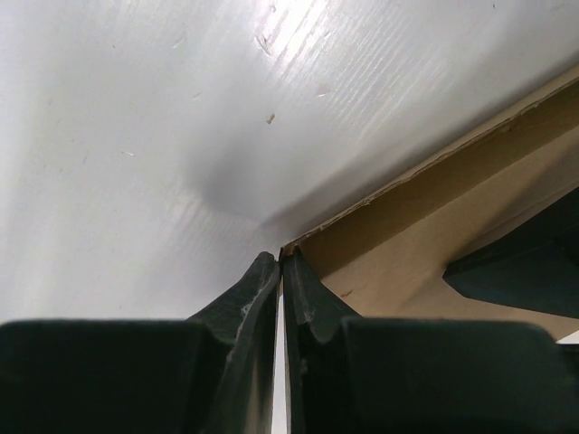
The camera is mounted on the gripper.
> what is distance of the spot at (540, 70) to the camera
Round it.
~15 centimeters
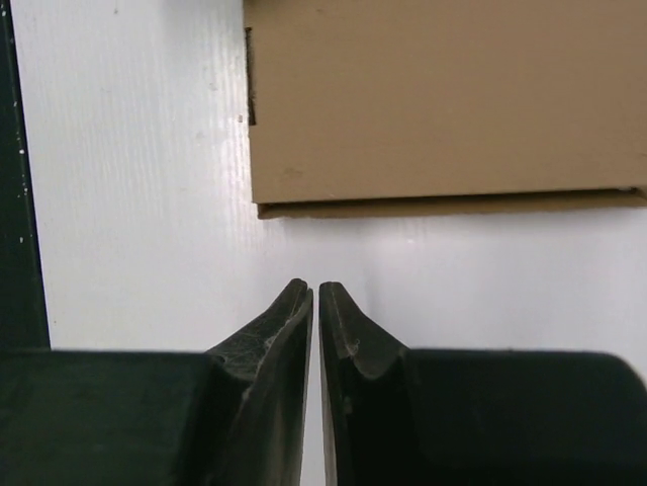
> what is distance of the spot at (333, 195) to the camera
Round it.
~20 centimeters
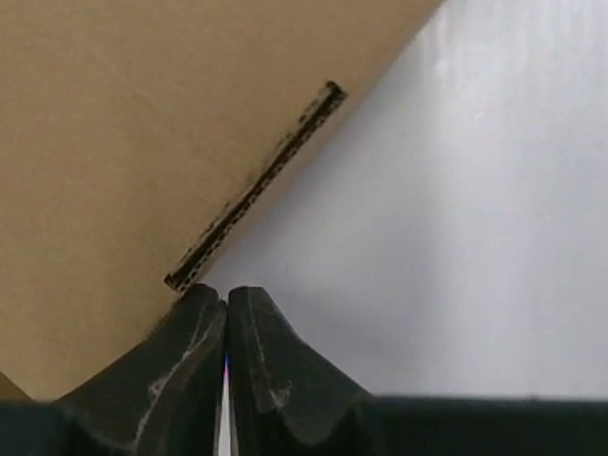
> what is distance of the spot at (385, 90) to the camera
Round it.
~15 centimeters
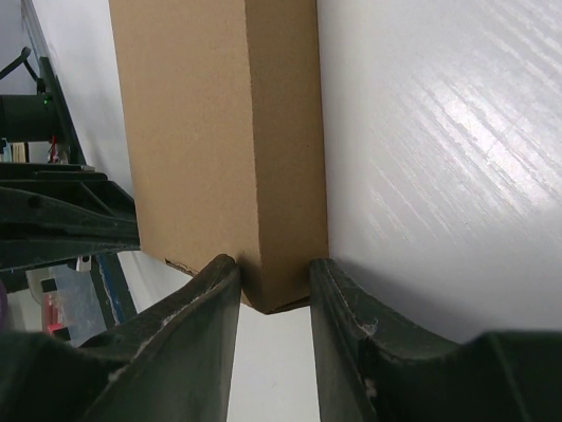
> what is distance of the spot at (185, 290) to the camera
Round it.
~10 centimeters
